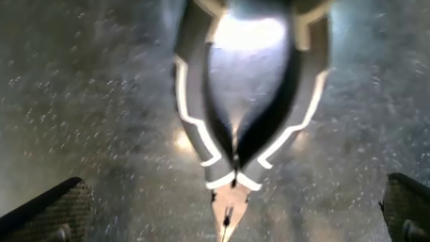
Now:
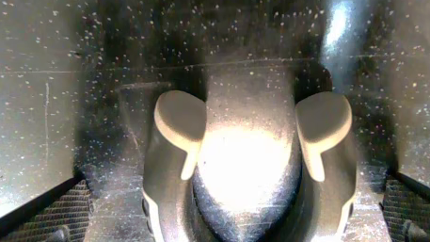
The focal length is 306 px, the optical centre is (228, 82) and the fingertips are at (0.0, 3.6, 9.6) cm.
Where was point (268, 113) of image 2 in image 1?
[270, 7]
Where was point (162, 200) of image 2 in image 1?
[190, 61]
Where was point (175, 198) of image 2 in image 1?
[200, 60]
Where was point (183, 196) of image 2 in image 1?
[203, 65]
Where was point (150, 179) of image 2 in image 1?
[182, 44]
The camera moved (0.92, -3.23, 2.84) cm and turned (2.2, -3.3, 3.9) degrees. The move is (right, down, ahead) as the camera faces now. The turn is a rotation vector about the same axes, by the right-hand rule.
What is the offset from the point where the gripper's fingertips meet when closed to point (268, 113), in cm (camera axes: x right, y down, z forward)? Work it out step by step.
Same point in image 1: (270, 7)
Lens distortion: small
Without the rotation = (270, 7) rotated by (-2.2, 3.3, -3.9) degrees = (283, 15)
Disparity in y = 15 - 113 = -98 px
Pixels from centre = 15 - 82 = -67 px
Depth = (focal length · move down - pixels from centre · move ahead) / disparity = (306 · (-3.23) - (-67) · 2.84) / (-98) = (-988.38 - (-190.28)) / (-98) = -798.1 / (-98) = 8.1 cm
Right of the camera = (x - centre x) · depth / focal length = (268 - 228) · 8.1 / 306 = 1.1 cm
Down from the camera = (y - centre y) · depth / focal length = (113 - 82) · 8.1 / 306 = 0.8 cm
From the fingertips = (right, down, depth) - fingertips = (1.1, 0.8, 8.1) - (0.0, 3.6, 9.6) = (1.1, -2.8, -1.5) cm
If I closed now, would that point be between the fingertips? no
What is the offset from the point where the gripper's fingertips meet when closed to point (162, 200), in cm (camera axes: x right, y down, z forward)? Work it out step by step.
Same point in image 1: (190, 61)
Lens distortion: small
Without the rotation = (190, 61) rotated by (-2.2, 3.3, -3.9) degrees = (207, 75)
Disparity in y = 75 - 200 = -125 px
Pixels from centre = 75 - 82 = -7 px
Depth = (focal length · move down - pixels from centre · move ahead) / disparity = (306 · (-3.23) - (-7) · 2.84) / (-125) = (-988.38 - (-19.88)) / (-125) = -968.5 / (-125) = 7.7 cm
Right of the camera = (x - centre x) · depth / focal length = (162 - 228) · 7.7 / 306 = -1.7 cm
Down from the camera = (y - centre y) · depth / focal length = (200 - 82) · 7.7 / 306 = 3.0 cm
From the fingertips = (right, down, depth) - fingertips = (-1.7, 3.0, 7.7) - (0.0, 3.6, 9.6) = (-1.7, -0.6, -1.9) cm
If I closed now, would that point be between the fingertips? maybe
